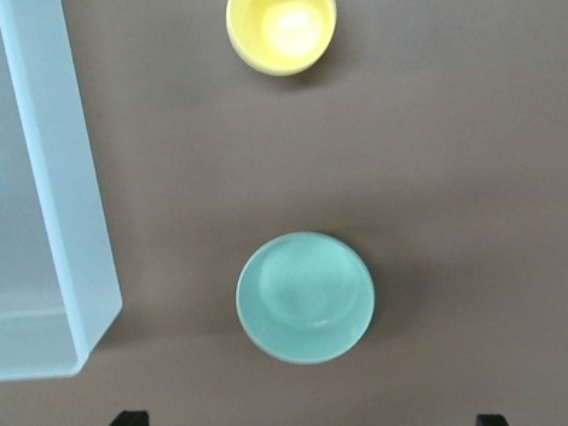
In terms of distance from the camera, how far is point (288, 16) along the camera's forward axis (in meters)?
0.459

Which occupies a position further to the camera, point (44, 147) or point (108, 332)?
point (108, 332)

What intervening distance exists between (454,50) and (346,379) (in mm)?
333

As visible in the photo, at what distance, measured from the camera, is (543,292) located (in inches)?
19.96

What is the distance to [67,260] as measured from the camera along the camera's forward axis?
17.73 inches

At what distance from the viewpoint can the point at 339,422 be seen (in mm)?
567

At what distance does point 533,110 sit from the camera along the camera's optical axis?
46.8cm

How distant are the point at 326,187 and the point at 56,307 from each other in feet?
0.954

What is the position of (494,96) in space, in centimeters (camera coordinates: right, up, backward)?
(18.6, 10.3, -46.9)

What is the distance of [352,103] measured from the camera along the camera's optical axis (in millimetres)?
486

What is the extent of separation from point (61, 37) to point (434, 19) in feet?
1.034

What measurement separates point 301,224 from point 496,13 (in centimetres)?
25.4

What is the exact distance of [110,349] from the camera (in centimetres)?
57.0

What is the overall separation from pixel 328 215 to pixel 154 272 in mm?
177

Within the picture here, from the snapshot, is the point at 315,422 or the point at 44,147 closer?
the point at 44,147

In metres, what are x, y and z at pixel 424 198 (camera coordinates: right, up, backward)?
(0.131, 0.013, -0.500)

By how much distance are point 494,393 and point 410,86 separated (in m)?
0.318

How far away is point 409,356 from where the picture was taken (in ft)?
1.772

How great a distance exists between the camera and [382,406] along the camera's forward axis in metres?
0.556

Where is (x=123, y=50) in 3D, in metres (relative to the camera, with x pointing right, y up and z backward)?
(-0.139, 0.142, -0.501)
